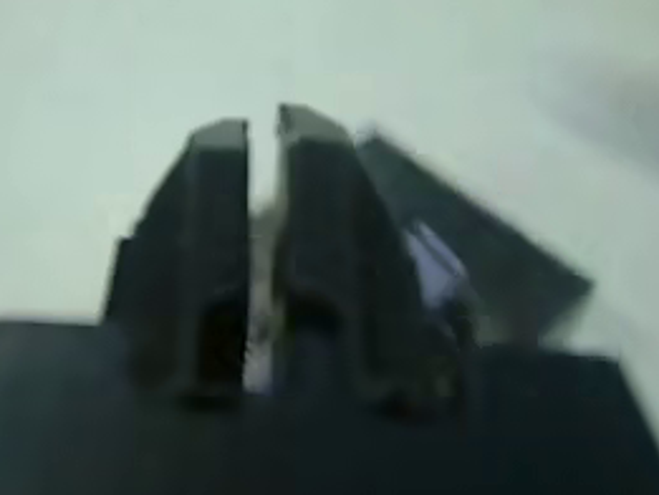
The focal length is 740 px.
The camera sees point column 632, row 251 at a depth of 17.3 centimetres.
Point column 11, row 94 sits 20.9 centimetres from the camera.
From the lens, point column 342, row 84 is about 20.8 centimetres away.
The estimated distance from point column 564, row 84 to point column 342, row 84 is 5.9 centimetres.
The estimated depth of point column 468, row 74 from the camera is 20.8 centimetres.
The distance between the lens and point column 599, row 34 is 21.4 centimetres.
